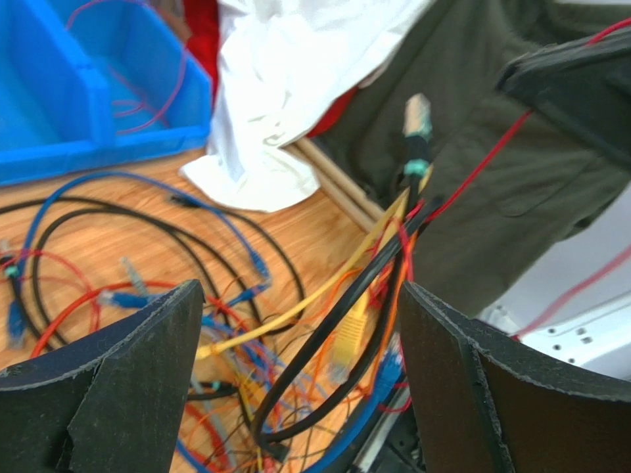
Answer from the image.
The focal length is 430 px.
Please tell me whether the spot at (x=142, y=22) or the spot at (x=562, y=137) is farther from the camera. The spot at (x=142, y=22).
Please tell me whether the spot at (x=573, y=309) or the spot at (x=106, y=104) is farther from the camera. The spot at (x=573, y=309).
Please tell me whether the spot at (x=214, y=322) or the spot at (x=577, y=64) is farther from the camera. The spot at (x=214, y=322).
